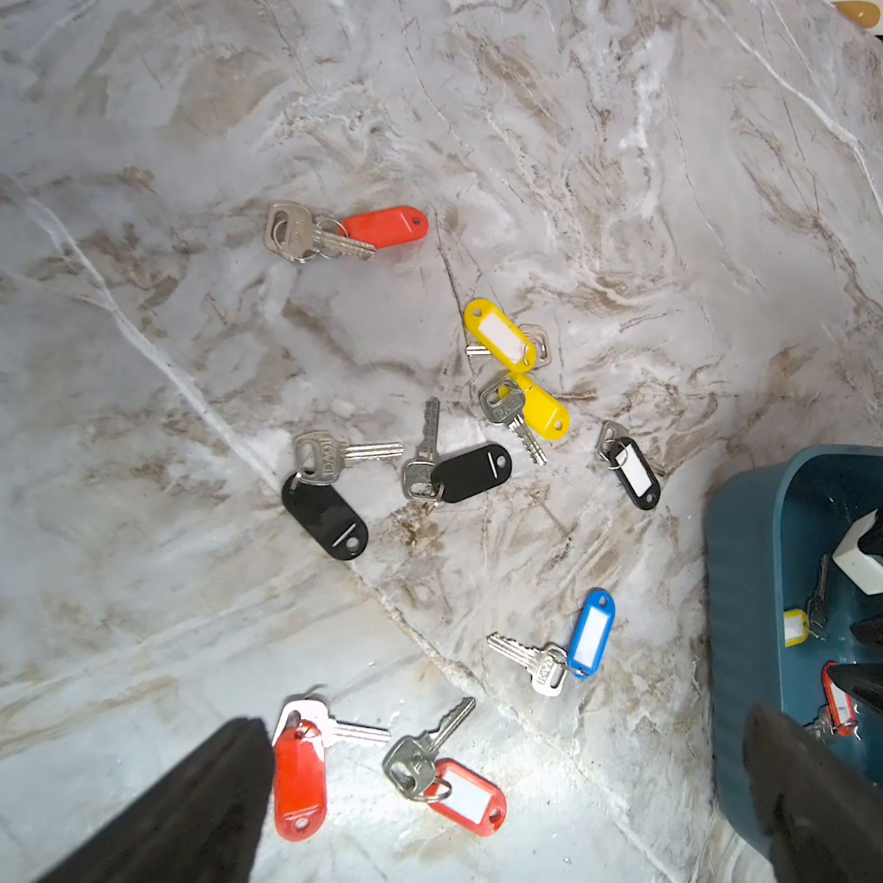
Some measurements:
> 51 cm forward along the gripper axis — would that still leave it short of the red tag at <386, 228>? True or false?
false
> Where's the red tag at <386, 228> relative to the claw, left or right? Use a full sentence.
In this image, the red tag at <386, 228> sits on the gripper's left.
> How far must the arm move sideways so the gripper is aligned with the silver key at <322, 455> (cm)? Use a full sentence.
The sideways correction needed to align the end effector with the silver key at <322, 455> is 9.1 cm left.
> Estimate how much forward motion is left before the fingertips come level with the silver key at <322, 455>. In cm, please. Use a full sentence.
In the pointing direction, the distance still to close between the jaws and the silver key at <322, 455> is 15.6 cm.
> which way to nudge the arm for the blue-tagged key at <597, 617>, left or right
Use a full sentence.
Horizontally, the blue-tagged key at <597, 617> is offset from the gripper to the right.
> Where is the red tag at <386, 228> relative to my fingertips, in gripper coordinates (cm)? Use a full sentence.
Using the gripper's own axes, the move from the fingertips to the red tag at <386, 228> is 6.5 cm left, 7.1 cm up and 22.3 cm forward.
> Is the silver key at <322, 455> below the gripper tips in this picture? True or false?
False.
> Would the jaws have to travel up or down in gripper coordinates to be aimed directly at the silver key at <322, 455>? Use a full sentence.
To aim directly at the silver key at <322, 455>, the end effector must shift, in its own frame, down.
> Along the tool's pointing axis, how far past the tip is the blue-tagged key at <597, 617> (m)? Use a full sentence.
The remaining forward travel before the fingers are even with the blue-tagged key at <597, 617> is 0.158 m.
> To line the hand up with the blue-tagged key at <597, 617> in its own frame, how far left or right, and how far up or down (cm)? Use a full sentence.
To line the gripper up with the blue-tagged key at <597, 617> in its own frame, it should move 5.2 cm right and 12.1 cm down.
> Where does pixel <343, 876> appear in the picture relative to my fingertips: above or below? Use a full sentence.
In the picture, pixel <343, 876> is below the fingertips.
